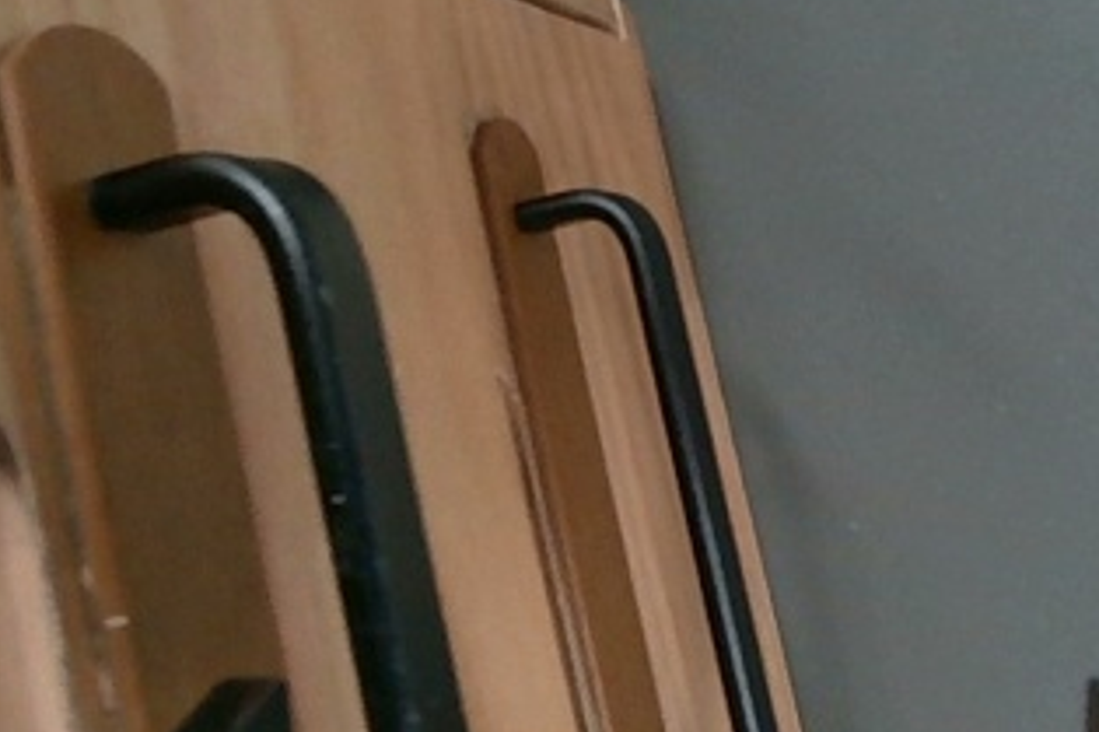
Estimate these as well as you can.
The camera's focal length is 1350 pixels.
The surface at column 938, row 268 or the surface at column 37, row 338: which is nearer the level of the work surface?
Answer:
the surface at column 938, row 268
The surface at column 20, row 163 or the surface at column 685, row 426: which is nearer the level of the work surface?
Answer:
the surface at column 685, row 426
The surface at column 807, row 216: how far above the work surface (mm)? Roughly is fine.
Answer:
about 0 mm
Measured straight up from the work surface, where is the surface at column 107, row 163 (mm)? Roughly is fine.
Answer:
about 255 mm
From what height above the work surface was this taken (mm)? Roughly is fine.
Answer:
about 413 mm
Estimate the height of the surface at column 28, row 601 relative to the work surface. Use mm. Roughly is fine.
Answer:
about 284 mm
